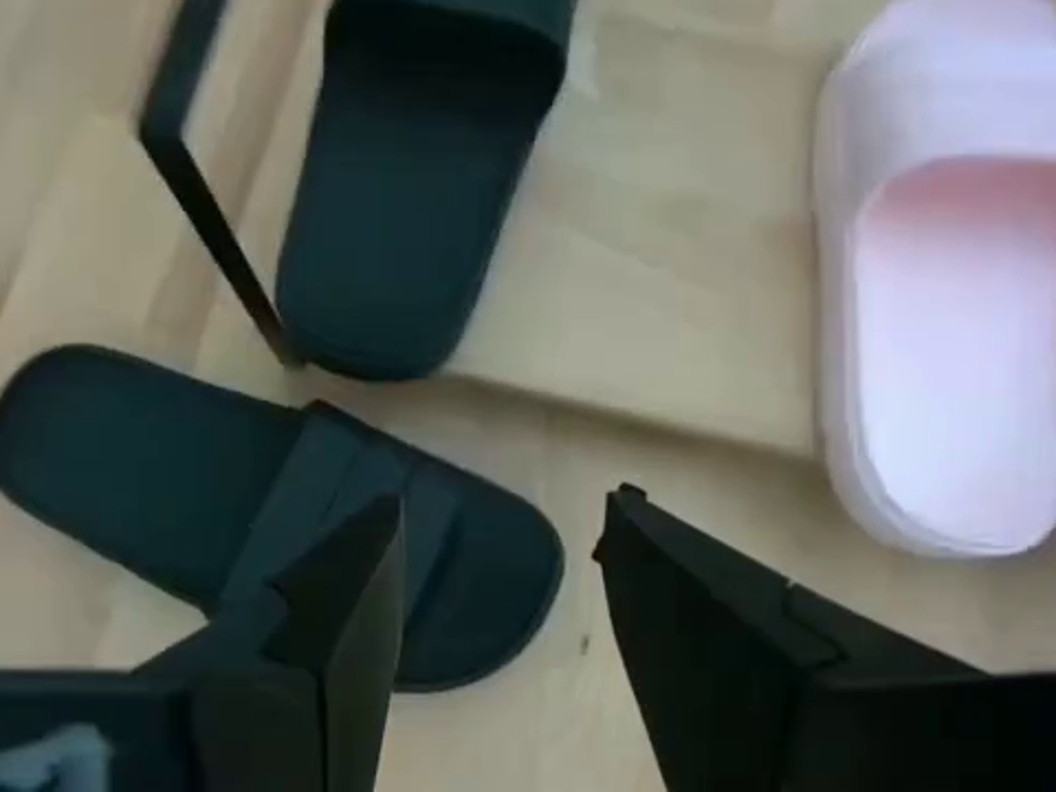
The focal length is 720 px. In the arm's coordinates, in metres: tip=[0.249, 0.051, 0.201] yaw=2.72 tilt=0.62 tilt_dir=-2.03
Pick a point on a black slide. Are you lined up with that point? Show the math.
Black slide: pixel (276, 518)
Going straight down, the gripper lands at: (445, 565)
Error right in the image ≈ -0.067 m
Error up in the image ≈ 0.017 m
Image right, in the arm's axes = (cos(yaw), sin(yaw)) = (cos(2.72), sin(2.72)) = (-0.912, 0.409)
Image up, in the arm's axes = (-sin(yaw), cos(yaw)) = (-0.409, -0.912)
Move = error right · image right + error up · image up = -0.067 · (-0.912, 0.409) + 0.017 · (-0.409, -0.912) = (0.054, -0.043) m
New position = tip + move = (0.249, 0.051) + (0.054, -0.043) = (0.303, 0.008) m
Distance to move = √(0.054² + (-0.043)²) = 0.069 m
Lined up (within 0.02 m)? 0.069 ≥ 0.02, so no
